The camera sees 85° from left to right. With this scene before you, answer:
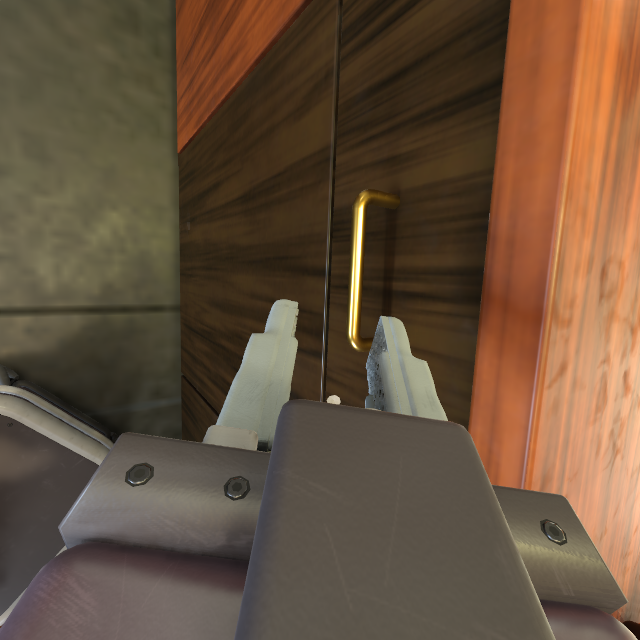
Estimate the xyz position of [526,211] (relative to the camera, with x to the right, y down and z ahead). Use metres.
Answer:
(0.111, -0.058, 0.185)

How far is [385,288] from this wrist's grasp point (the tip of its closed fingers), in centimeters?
15.7

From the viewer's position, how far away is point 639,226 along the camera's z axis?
0.237 metres

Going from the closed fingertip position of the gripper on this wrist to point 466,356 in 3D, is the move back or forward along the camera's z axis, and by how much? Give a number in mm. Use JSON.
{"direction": "forward", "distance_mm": 82}

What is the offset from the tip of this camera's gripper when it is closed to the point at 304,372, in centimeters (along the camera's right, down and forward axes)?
(-2.5, 5.8, 26.4)

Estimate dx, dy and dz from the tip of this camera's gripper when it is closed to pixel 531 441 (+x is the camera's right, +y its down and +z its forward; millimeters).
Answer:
(109, 60, 30)

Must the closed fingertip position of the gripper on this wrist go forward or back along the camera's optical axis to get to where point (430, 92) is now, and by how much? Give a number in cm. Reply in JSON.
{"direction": "forward", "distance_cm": 9.8}

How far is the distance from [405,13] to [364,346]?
0.266 m

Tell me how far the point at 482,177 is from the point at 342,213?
5.87 inches

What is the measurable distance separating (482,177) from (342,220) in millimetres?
149

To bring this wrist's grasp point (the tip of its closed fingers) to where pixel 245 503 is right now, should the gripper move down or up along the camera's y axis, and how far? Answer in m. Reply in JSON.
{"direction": "down", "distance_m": 0.026}

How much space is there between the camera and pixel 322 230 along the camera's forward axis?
37.8 cm

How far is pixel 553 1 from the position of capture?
17.1 cm

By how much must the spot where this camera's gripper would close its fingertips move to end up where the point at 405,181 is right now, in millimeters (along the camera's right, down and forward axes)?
(63, -119, 121)

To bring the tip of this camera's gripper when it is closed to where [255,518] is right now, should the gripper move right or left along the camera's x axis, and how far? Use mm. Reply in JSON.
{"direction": "left", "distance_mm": 18}

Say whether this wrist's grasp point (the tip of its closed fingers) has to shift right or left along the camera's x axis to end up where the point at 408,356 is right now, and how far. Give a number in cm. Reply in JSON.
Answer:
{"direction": "right", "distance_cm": 2.6}

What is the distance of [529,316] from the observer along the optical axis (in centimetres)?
18.6

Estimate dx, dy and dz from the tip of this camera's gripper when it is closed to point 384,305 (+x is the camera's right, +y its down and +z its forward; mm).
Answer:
(50, -19, 146)

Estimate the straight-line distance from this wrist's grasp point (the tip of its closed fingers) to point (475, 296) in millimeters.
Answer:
126

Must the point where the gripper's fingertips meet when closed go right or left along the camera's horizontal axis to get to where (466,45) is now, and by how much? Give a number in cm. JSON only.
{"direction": "right", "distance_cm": 9.2}
